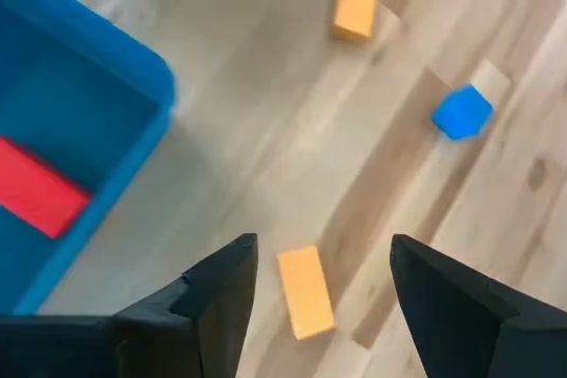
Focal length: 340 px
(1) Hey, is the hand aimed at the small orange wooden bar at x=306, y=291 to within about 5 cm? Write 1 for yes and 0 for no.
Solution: 0
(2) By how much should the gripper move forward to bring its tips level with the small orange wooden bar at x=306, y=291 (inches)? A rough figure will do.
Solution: roughly 4 in
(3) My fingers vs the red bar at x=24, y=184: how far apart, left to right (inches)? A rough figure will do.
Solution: left 6 in
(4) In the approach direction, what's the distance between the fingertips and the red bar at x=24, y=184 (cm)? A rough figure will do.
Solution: roughly 8 cm
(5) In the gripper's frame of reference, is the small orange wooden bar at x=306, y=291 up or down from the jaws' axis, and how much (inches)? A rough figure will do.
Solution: down 4 in
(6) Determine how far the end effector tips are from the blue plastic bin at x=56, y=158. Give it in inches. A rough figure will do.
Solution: roughly 8 in
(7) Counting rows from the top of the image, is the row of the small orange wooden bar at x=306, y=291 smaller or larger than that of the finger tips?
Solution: larger
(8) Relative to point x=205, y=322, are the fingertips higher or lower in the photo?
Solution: higher
